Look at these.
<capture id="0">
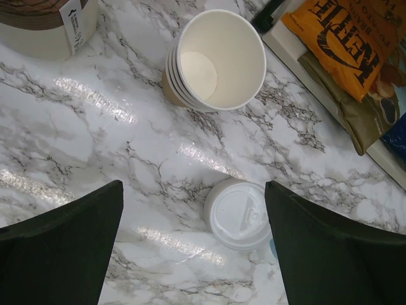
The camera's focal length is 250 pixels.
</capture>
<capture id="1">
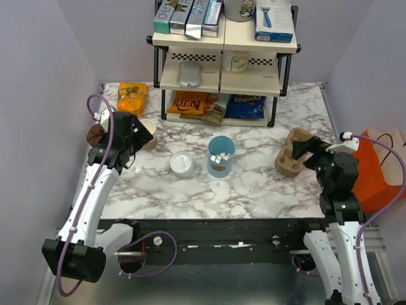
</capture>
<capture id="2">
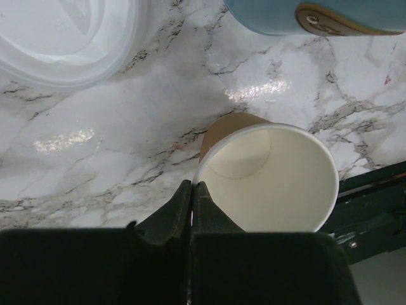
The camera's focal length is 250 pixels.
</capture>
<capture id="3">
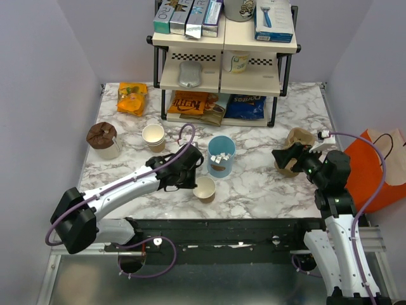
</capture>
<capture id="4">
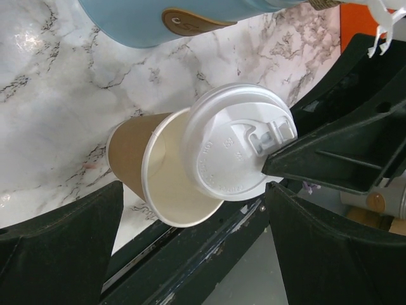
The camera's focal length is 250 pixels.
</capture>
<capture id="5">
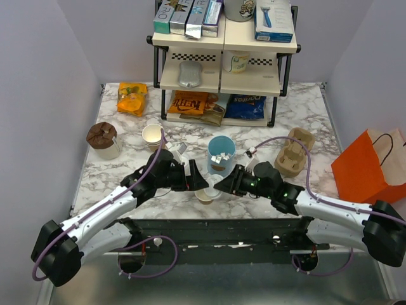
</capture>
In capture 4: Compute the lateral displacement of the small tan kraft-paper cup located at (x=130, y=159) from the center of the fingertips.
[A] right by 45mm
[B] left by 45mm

[B] left by 45mm

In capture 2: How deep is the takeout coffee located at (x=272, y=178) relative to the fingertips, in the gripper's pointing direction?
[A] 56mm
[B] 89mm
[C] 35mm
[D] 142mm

[C] 35mm

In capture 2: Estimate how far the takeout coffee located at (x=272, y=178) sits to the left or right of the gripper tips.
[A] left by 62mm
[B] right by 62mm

[B] right by 62mm

